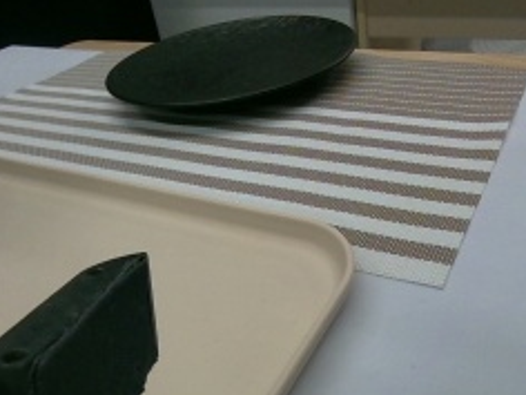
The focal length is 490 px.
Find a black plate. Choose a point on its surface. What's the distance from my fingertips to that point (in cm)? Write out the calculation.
Where the fingertips would meet: at (358, 268), depth ≈ 11.2 cm
Black plate: at (230, 61), depth ≈ 42.6 cm
Forward = object depth − fingertip depth = 42.6 − 11.2 = 31.4 cm
Right of the fingertips ≈ -8.7 cm
Down from the fingertips ≈ -16.4 cm
Straight-line distance = √(forward² + right² + down²) = √(31.4² + (-8.7)² + (-16.4)²) = 36.5 cm
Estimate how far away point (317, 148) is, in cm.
30.3
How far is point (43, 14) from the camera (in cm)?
119.8
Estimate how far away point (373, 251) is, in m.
0.221
